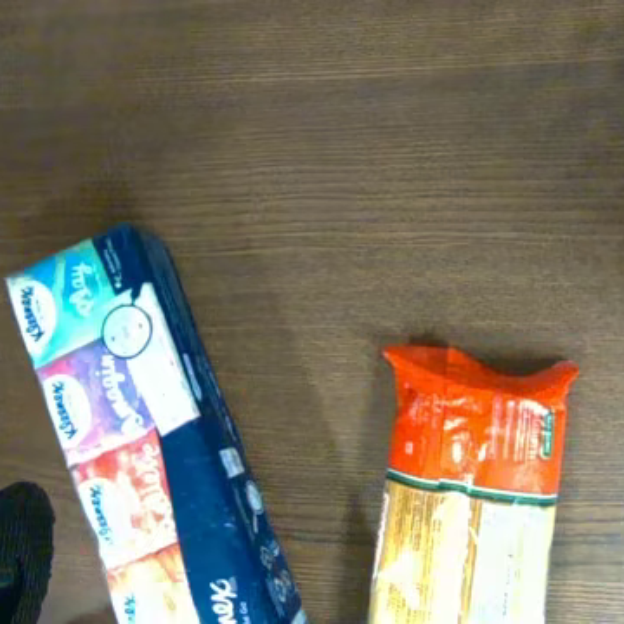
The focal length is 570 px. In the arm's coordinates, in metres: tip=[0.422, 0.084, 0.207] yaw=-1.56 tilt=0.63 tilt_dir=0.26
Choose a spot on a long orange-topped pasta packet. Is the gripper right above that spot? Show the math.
Long orange-topped pasta packet: at (479, 439)
Going straight down, the gripper lands at: (422, 438)
Gap right in the image ≈ 0.027 m
Gap up in the image ≈ 0.001 m
Image right, in the arm's axes = (cos(yaw), sin(yaw)) = (cos(-1.56), sin(-1.56)) = (0.011, -1.000)
Image up, in the arm's axes = (-sin(yaw), cos(yaw)) = (1.000, 0.011)
Move = gap right * image right + gap up * image up = 0.027 * (0.011, -1.000) + 0.001 * (1.000, 0.011) = (0.001, -0.027) m
Goal = tip + move = (0.422, 0.084) + (0.001, -0.027) = (0.423, 0.057) m
Distance to move = sqrt(0.001^2 + (-0.027)^2) = 0.027 m
Lined up (within 0.02 m)? 0.027 >= 0.02, so no
